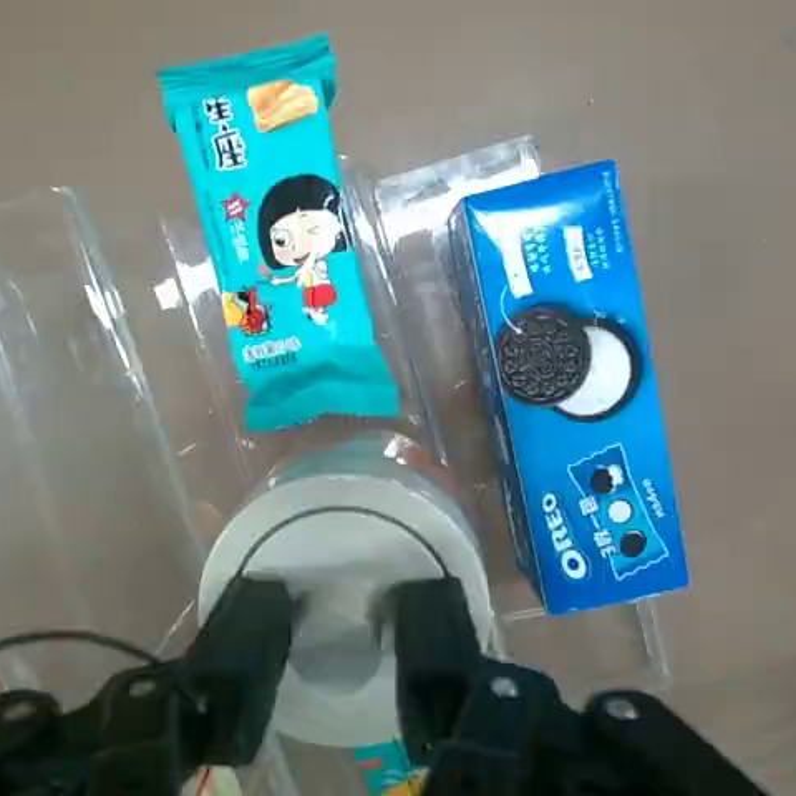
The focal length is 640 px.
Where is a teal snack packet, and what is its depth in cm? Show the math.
Location: (246, 115)
Edge pixels: (243, 55), (320, 413)
Size in the image = √((320 − 243)² + (413 − 55)²) = 366 px
True size ≈ 11.8 cm
Distance from the camera = focal length × true size ÷ size in the image = 640 × 11.8 ÷ 366 = 20.6 cm
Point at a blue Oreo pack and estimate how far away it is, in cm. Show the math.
Location: (544, 264)
Edge pixels: (529, 181), (608, 603)
Size in the image = √((608 − 529)² + (603 − 181)²) = 429 px
True size ≈ 17.2 cm
Distance from the camera = focal length × true size ÷ size in the image = 640 × 17.2 ÷ 429 = 25.7 cm
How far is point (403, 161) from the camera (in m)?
0.32
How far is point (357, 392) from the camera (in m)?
0.22
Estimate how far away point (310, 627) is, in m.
0.16
